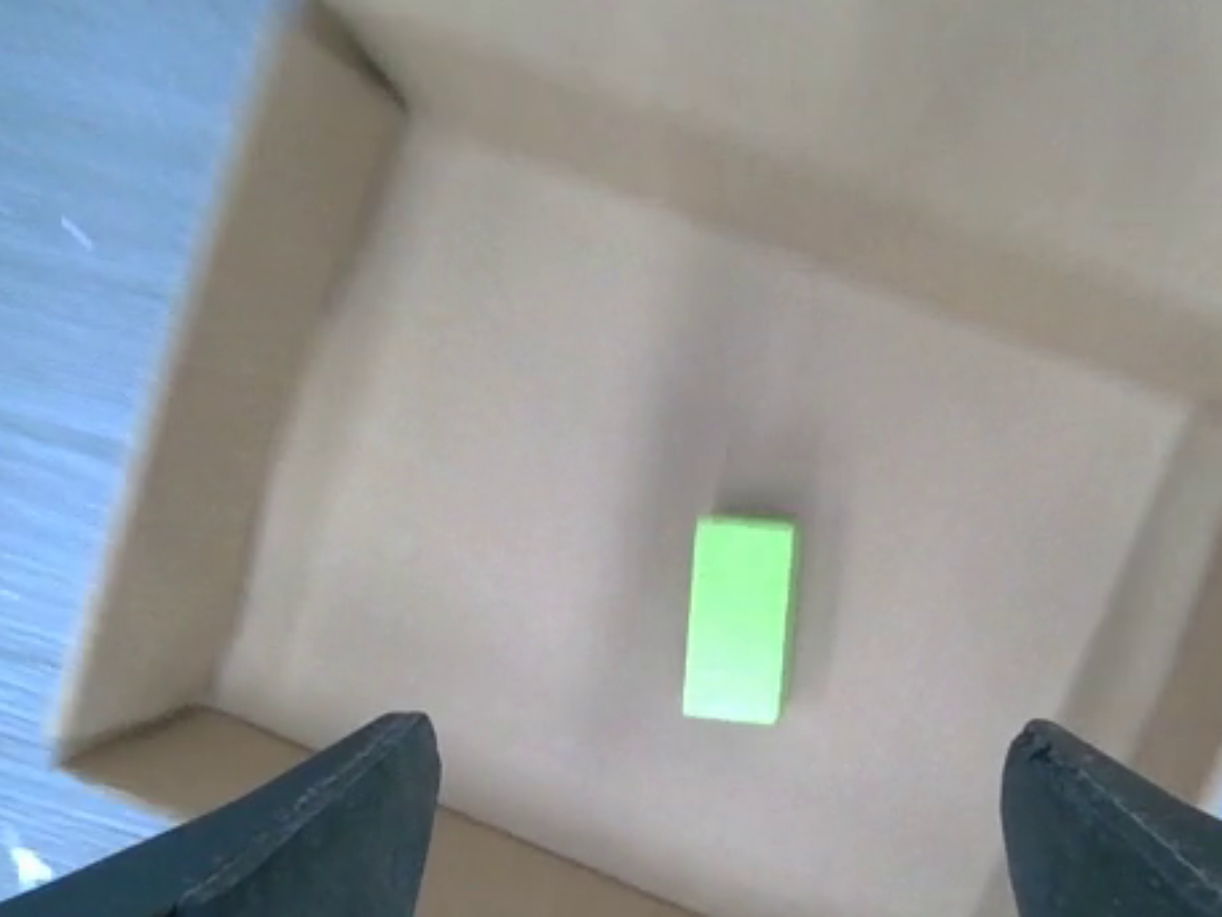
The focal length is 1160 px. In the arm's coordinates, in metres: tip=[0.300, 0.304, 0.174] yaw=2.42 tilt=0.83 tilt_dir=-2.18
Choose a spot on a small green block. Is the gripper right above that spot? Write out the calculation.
Small green block: pixel (743, 548)
Where the gripper would land: (787, 648)
Offset right in the image: about -0.011 m
Offset up in the image: about 0.025 m
Image right, in the arm's axes = (cos(yaw), sin(yaw)) = (cos(2.42), sin(2.42)) = (-0.751, 0.661)
Image up, in the arm's axes = (-sin(yaw), cos(yaw)) = (-0.661, -0.751)
Move = offset right * image right + offset up * image up = -0.011 * (-0.751, 0.661) + 0.025 * (-0.661, -0.751) = (-0.008, -0.026) m
Target = tip + move = (0.300, 0.304) + (-0.008, -0.026) = (0.292, 0.278) m
Length of the move = sqrt((-0.008)^2 + (-0.026)^2) = 0.027 m
Lined up (within 0.02 m)? 0.027 >= 0.02, so no
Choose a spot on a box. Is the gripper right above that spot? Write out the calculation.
Box: pixel (917, 253)
Where the gripper would land: (787, 648)
Offset right in the image: about 0.031 m
Offset up in the image: about 0.097 m
Image right, in the arm's axes = (cos(yaw), sin(yaw)) = (cos(2.42), sin(2.42)) = (-0.751, 0.661)
Image up, in the arm's axes = (-sin(yaw), cos(yaw)) = (-0.661, -0.751)
Move = offset right * image right + offset up * image up = 0.031 * (-0.751, 0.661) + 0.097 * (-0.661, -0.751) = (-0.087, -0.052) m
Target = tip + move = (0.300, 0.304) + (-0.087, -0.052) = (0.213, 0.252) m
Length of the move = sqrt((-0.087)^2 + (-0.052)^2) = 0.101 m
Lined up (within 0.02 m)? 0.101 >= 0.02, so no
